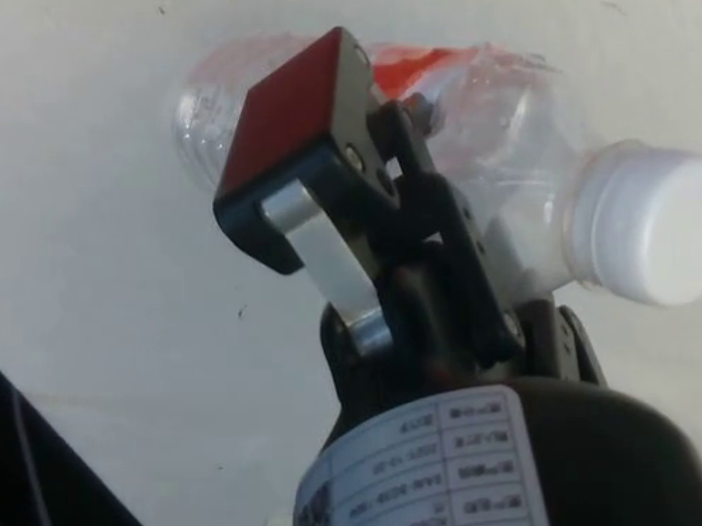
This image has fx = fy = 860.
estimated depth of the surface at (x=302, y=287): 25 inches
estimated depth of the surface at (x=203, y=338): 27 inches
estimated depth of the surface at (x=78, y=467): 32 inches
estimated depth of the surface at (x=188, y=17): 20 inches
